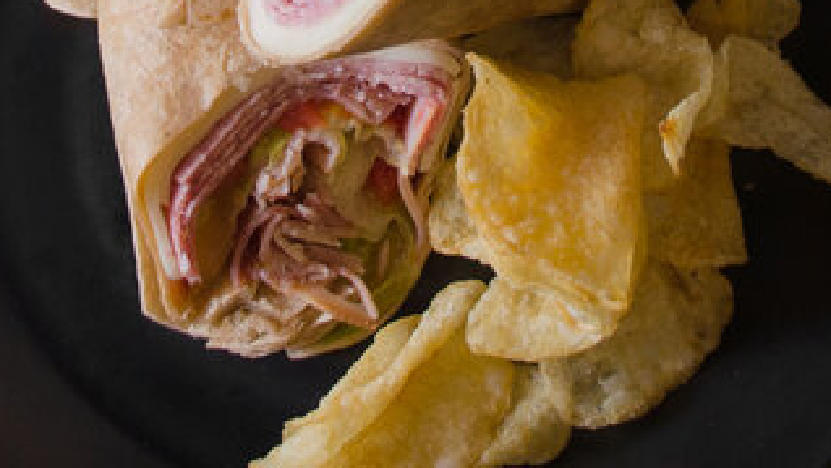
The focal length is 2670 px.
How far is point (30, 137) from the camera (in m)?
0.627
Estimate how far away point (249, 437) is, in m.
0.611
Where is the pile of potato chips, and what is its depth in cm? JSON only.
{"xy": [570, 247], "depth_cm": 55.4}
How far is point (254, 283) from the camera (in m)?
0.596
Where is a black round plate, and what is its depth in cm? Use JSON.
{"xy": [30, 179], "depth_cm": 62.5}
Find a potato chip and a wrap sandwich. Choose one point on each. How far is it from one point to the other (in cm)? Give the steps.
Potato chip: at (552, 205), depth ≈ 55.7 cm
Wrap sandwich: at (212, 111), depth ≈ 57.7 cm
Offset in the image plane ≈ 7.4 cm
Depth offset = 57.7 - 55.7 = 2.0 cm
Straight-line distance = √(offset in the image plane² + depth offset²) = √(7.4² + 2.0²) = 7.7 cm
